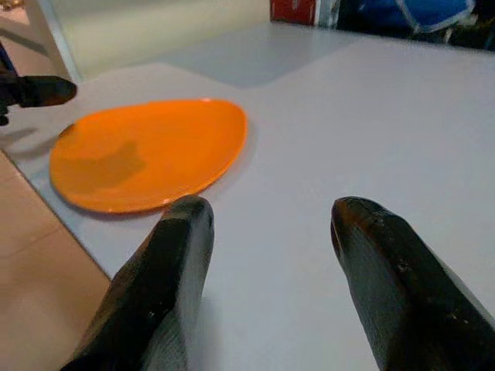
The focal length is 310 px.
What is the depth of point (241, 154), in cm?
33.3
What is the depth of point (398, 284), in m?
0.061
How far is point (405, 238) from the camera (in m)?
0.069
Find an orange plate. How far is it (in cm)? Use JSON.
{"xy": [134, 158], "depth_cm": 34.2}
